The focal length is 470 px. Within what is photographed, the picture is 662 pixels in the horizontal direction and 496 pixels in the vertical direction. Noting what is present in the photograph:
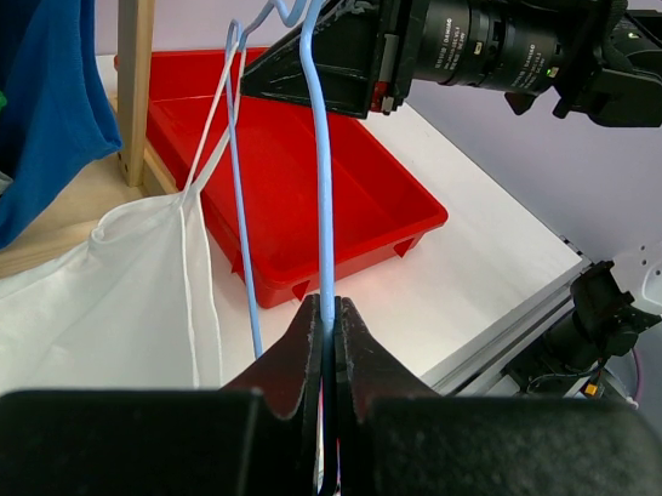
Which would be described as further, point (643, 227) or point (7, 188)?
point (643, 227)

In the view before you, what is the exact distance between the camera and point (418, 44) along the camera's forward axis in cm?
27.4

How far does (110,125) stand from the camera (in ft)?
1.166

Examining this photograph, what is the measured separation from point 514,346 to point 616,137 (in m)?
0.424

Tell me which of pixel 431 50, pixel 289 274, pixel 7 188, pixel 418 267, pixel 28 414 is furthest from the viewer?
pixel 418 267

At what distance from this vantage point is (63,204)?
1.773 ft

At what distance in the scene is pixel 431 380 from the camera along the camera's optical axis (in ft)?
1.793

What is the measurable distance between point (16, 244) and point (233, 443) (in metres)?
0.508

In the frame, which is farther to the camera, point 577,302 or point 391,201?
point 391,201

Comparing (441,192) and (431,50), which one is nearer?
(431,50)

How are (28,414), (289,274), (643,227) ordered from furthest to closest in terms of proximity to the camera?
(643,227)
(289,274)
(28,414)

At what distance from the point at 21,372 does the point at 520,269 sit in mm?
651

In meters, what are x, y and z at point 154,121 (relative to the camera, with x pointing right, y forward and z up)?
(-0.216, 0.576, 0.155)

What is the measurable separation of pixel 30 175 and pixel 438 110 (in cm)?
83.9

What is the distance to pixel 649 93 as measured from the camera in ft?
0.979

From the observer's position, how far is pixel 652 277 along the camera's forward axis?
0.492 metres

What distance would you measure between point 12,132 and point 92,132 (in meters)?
0.064

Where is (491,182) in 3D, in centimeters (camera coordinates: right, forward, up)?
(30.0, 87.4, 12.2)

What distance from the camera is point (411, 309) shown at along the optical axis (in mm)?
609

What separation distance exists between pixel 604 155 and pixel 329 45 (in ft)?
2.300

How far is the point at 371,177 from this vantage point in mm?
716

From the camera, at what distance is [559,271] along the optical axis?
76.1cm

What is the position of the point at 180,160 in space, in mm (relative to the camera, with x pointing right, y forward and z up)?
(-177, 554, 103)
